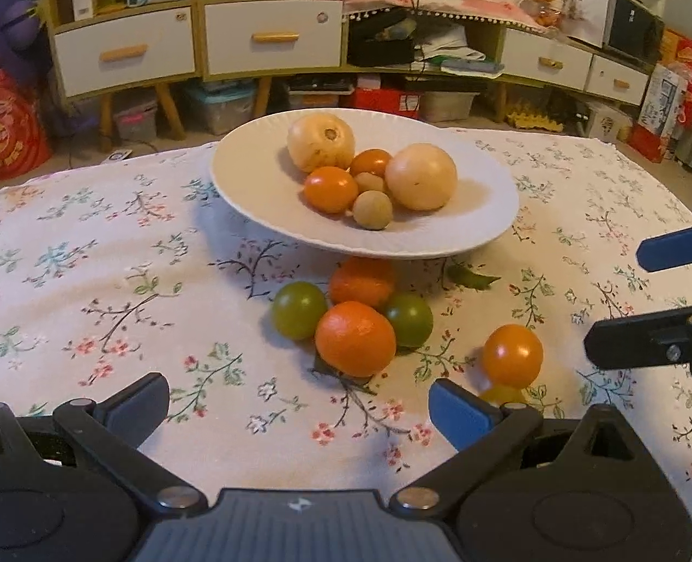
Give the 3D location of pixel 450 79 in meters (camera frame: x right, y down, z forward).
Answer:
(0.343, -0.630, 1.144)

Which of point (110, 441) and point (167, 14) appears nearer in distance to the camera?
point (110, 441)

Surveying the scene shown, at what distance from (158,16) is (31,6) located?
37.8 cm

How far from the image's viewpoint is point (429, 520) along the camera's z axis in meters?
0.054

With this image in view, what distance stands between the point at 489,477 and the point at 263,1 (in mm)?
1071

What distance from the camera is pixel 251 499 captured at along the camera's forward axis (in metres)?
0.056

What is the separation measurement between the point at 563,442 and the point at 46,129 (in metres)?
1.374

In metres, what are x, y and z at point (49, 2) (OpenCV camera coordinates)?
(-0.695, -0.696, 0.612)

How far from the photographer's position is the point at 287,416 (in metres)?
0.173

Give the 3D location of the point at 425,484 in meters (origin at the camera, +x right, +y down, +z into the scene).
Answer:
(0.014, 0.035, 0.063)

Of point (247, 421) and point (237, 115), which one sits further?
point (237, 115)

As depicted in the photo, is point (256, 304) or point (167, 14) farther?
point (167, 14)

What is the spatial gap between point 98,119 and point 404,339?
1110 millimetres

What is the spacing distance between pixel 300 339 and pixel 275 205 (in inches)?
3.61

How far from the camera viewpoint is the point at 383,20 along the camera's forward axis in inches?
36.80

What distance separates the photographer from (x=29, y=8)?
2.016 feet

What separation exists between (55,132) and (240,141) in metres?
1.098

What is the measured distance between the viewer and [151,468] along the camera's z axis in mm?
63

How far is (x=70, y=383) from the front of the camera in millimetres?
163

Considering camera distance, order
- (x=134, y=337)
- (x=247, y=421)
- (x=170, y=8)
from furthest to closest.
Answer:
(x=170, y=8) → (x=134, y=337) → (x=247, y=421)

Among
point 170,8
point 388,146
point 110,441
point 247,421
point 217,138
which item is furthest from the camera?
point 217,138

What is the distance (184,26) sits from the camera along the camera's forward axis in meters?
0.796

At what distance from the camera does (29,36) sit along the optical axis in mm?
659
